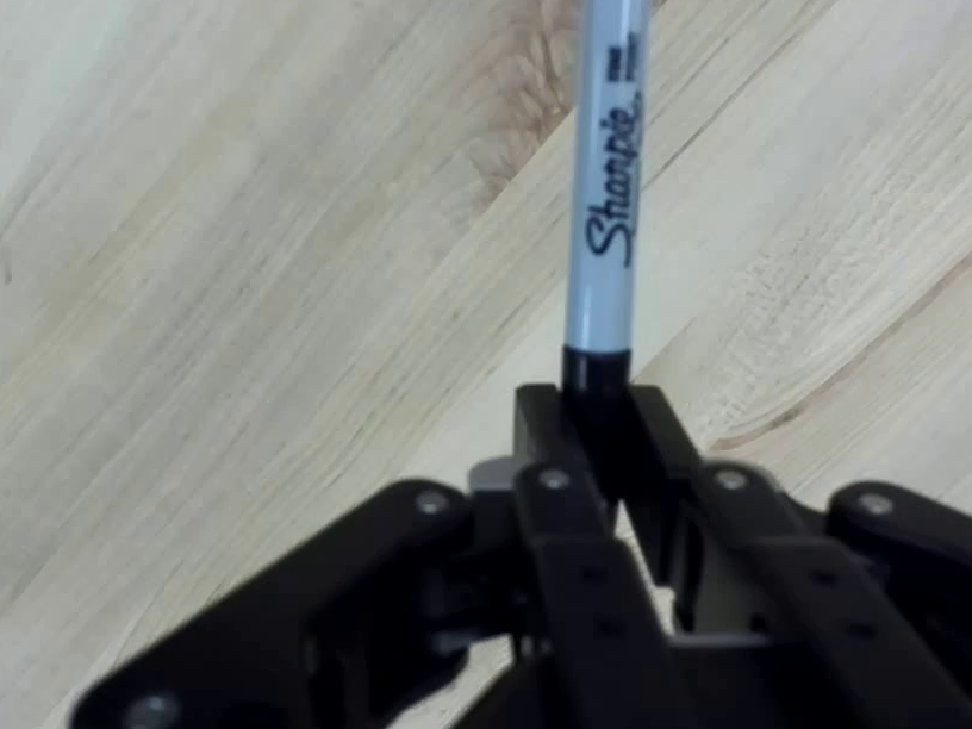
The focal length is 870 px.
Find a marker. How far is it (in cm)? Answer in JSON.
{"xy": [618, 136], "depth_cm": 15.1}
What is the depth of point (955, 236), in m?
0.315
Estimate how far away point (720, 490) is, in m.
0.125
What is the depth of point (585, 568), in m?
0.099
